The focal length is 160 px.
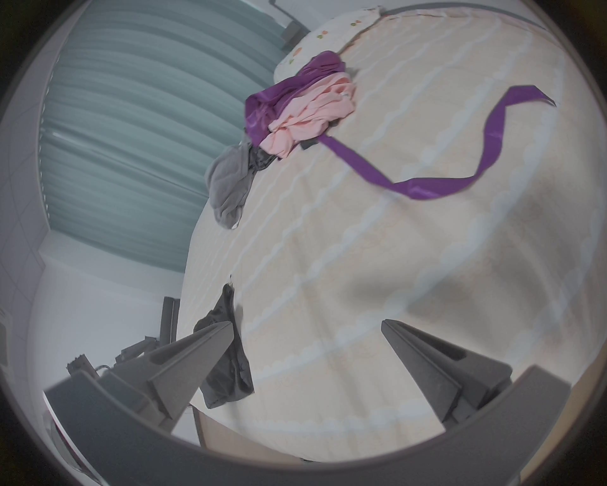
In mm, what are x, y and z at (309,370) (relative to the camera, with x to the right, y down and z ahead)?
(7, 131, 144)

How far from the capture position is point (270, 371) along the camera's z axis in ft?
0.601

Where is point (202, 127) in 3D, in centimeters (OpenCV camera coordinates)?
(-86.2, -98.4, 108.2)

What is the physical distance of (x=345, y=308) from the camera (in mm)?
142

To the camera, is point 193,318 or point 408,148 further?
point 193,318

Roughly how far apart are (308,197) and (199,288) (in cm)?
63.3

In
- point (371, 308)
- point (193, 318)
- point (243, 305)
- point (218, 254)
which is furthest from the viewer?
point (193, 318)

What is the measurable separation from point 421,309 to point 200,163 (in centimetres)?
179.6

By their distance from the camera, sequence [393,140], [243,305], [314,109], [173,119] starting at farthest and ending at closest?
[173,119]
[243,305]
[314,109]
[393,140]

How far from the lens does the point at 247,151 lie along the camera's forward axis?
41.0 centimetres

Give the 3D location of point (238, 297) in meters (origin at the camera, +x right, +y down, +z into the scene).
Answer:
(-0.127, 0.108, 0.303)

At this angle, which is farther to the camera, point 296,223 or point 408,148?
point 296,223

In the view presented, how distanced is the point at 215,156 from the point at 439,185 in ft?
5.529

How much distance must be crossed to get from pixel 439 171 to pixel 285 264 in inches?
8.02

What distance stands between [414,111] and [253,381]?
0.420m

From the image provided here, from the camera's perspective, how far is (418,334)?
0.204 ft

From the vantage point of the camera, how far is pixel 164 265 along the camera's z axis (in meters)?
2.126

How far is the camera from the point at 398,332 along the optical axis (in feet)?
0.234

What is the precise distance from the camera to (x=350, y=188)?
17.7 cm

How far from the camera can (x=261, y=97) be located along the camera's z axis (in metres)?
0.250

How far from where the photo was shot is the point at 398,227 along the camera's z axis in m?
0.127

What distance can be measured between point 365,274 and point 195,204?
6.466 ft

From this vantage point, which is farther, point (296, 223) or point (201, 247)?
point (201, 247)
